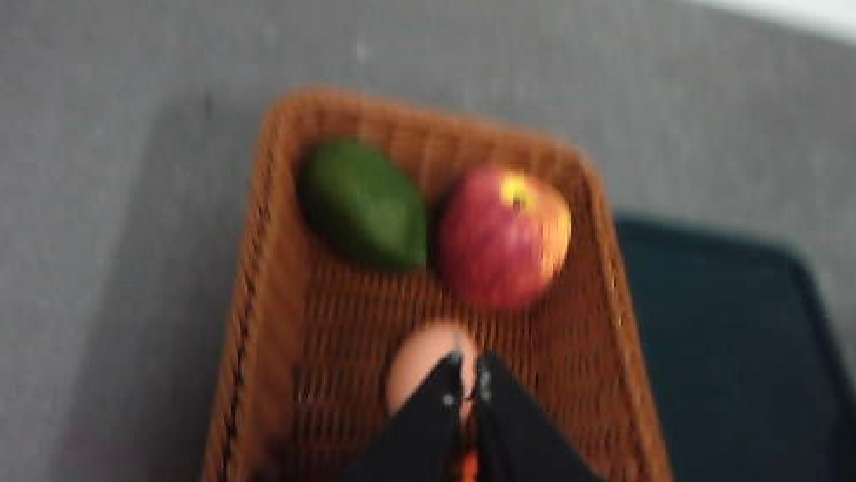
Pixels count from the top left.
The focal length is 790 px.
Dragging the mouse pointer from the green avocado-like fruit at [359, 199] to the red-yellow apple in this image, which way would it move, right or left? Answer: right
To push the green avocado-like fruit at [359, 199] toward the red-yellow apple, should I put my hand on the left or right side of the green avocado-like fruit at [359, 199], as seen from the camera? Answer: left
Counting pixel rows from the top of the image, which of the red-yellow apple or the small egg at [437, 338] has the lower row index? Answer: the red-yellow apple
